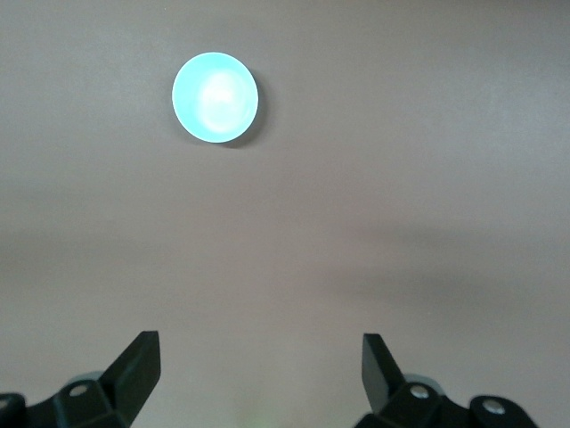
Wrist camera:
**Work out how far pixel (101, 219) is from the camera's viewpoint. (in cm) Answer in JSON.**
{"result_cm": 56.4}

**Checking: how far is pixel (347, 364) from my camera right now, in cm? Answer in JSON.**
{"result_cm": 59.3}

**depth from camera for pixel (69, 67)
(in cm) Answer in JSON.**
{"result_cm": 51.8}

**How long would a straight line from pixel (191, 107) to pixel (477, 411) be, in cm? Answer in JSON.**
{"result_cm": 50.5}

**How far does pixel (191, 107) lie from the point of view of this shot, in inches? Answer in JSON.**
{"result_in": 20.0}

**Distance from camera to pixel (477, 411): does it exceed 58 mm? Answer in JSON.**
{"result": true}

